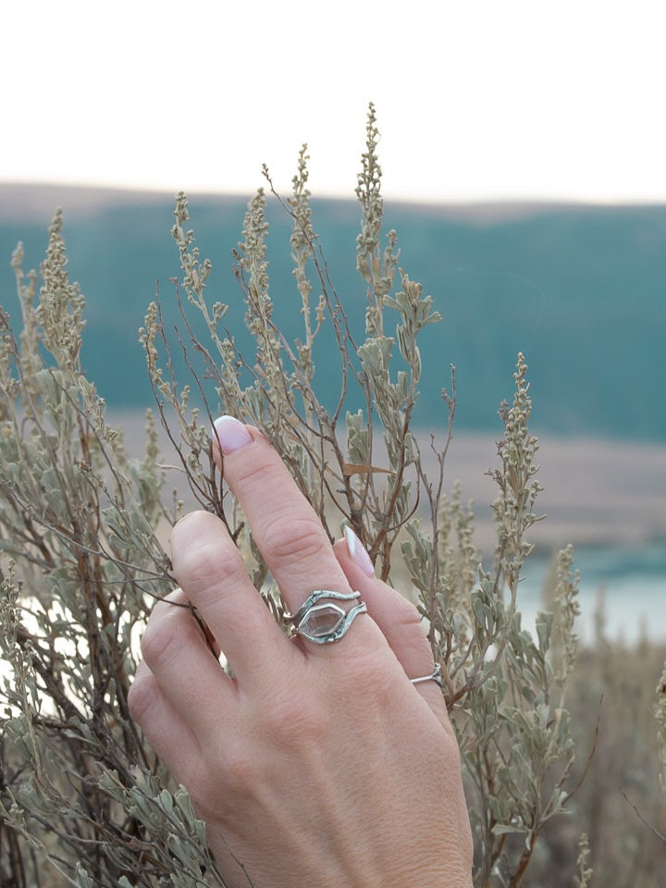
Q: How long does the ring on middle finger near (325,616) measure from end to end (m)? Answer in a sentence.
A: I'd put the ring on middle finger near (325,616) at 0.020 m.
